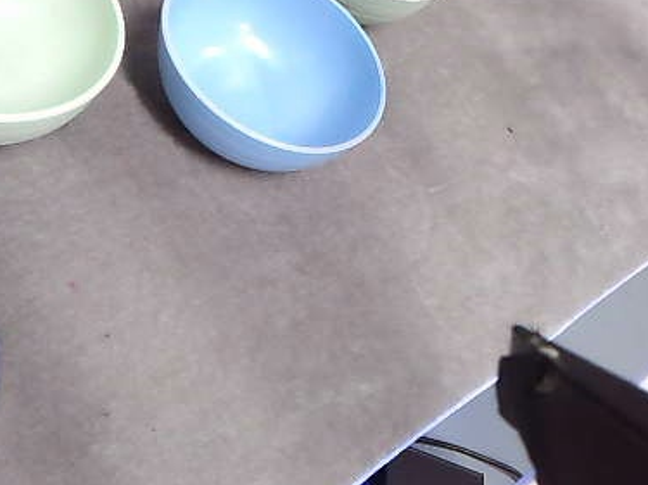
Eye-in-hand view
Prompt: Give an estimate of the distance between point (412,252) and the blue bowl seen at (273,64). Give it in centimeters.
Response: 14.5

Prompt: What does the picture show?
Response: A blue bowl and two partly visible pale green bowls sit on a mottled grey-brown surface, with a dark gripper part at the lower right.

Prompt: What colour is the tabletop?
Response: The tabletop is a mottled grey-brown.

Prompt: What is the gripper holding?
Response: Nothing.

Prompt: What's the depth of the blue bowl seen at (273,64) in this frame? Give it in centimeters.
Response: 48.7

